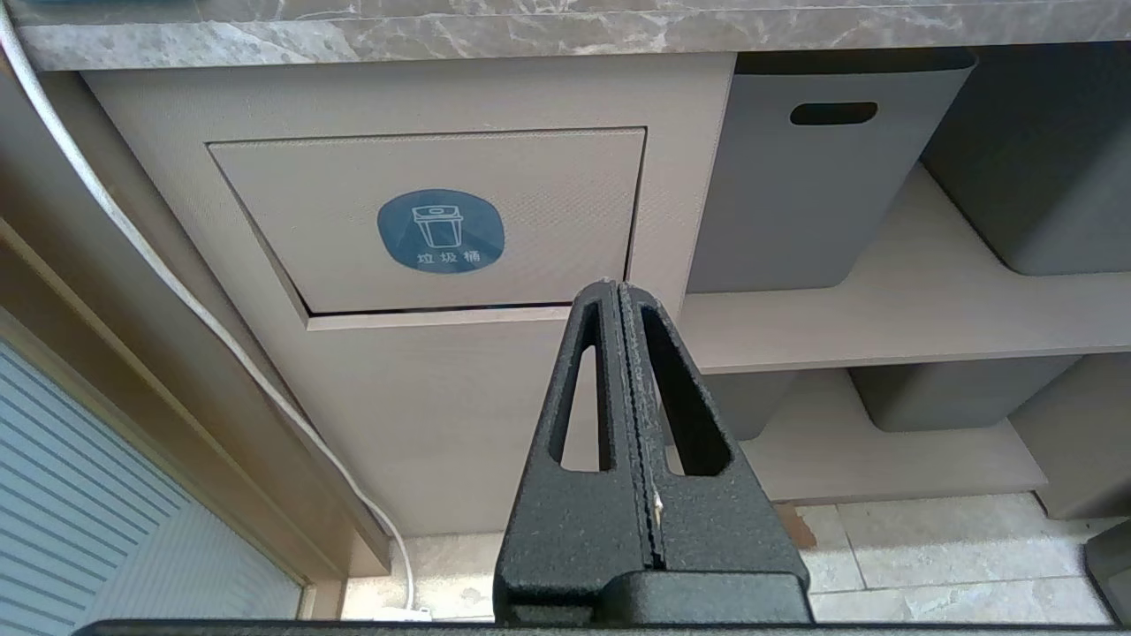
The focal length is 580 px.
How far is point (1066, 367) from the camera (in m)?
0.924
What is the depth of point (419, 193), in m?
0.438
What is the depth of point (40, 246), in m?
0.385
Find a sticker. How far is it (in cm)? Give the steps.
Pixel: (437, 223)
Edge pixels: (379, 231), (503, 231)
Span in the image = 503 - 379 = 124 px
Physical span: about 9.9 cm
Distance = focal length * physical span / span in the image = 580 * 9.9 / 124 = 46.3 cm
